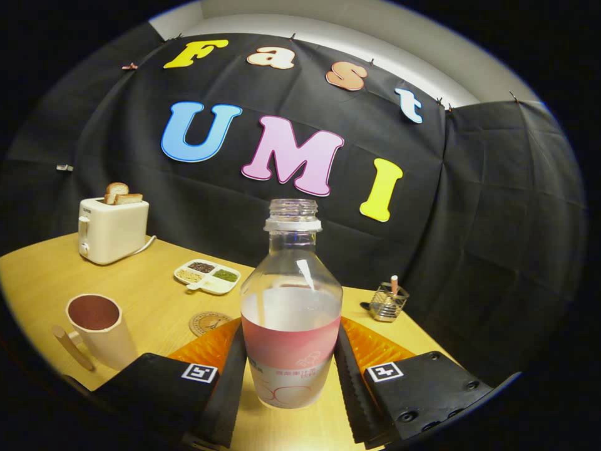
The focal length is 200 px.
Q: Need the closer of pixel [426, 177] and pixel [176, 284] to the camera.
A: Pixel [176, 284].
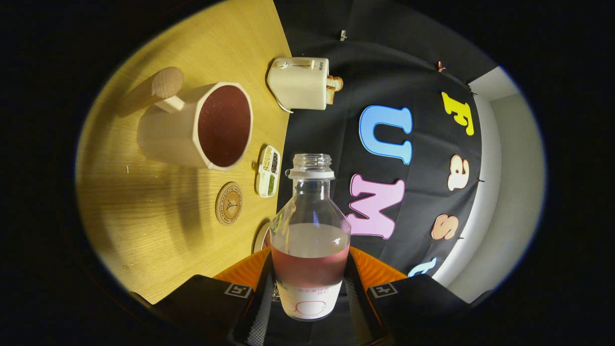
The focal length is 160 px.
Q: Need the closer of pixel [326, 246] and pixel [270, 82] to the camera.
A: Pixel [326, 246].
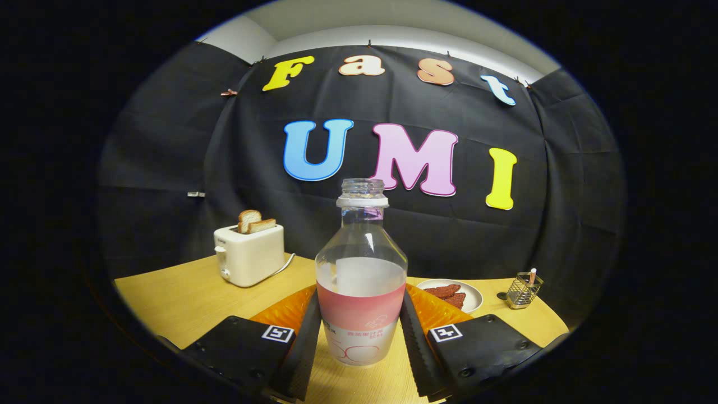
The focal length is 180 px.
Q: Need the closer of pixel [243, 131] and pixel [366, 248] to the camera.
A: Pixel [366, 248].
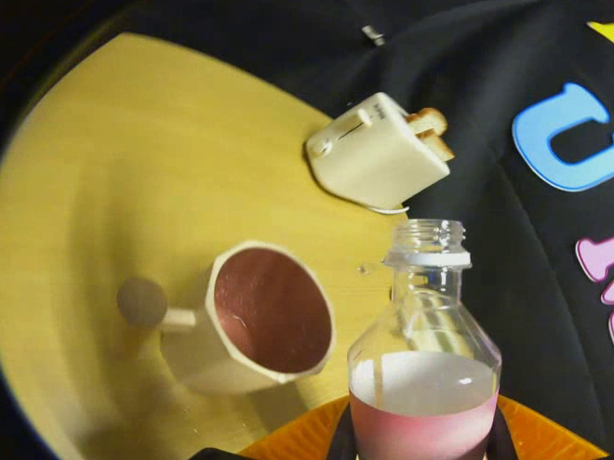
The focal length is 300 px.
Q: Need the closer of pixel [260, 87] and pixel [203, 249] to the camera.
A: Pixel [203, 249].
